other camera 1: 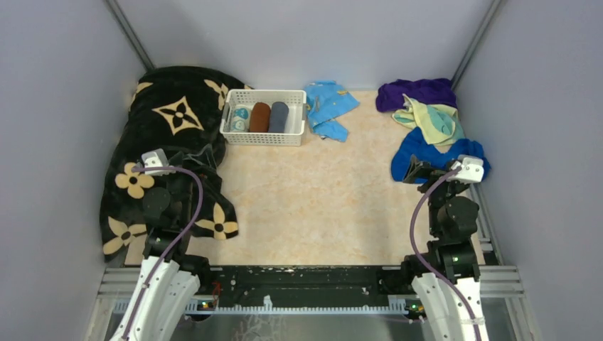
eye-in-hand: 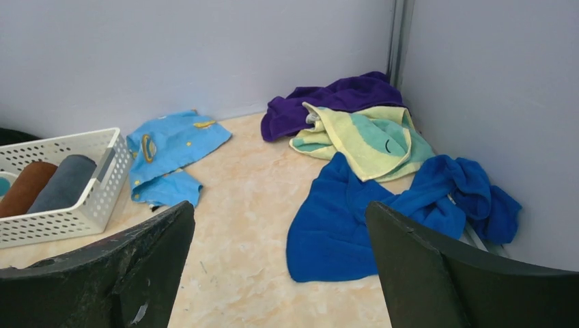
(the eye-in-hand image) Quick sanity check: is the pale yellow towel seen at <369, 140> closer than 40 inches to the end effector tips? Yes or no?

yes

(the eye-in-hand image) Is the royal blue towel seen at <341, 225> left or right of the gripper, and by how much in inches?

right: 3.3

